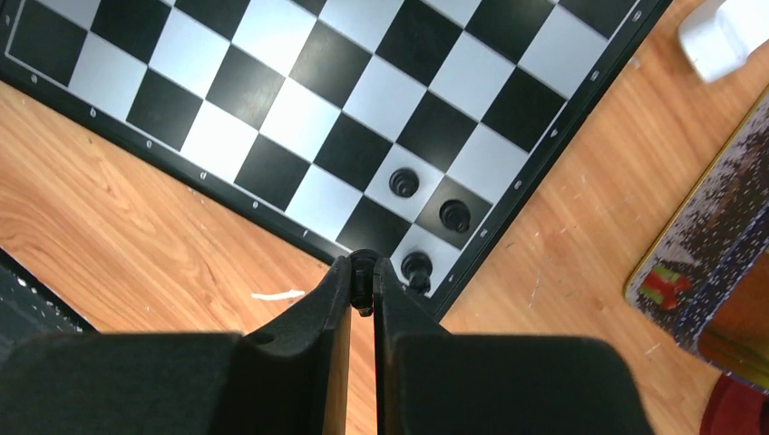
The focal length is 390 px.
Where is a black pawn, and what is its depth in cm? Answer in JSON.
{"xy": [404, 180], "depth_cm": 20.3}
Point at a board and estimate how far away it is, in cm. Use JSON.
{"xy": [281, 99], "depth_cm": 19.7}
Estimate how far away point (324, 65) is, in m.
0.193
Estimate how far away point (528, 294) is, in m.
0.242
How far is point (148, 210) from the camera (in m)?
0.232
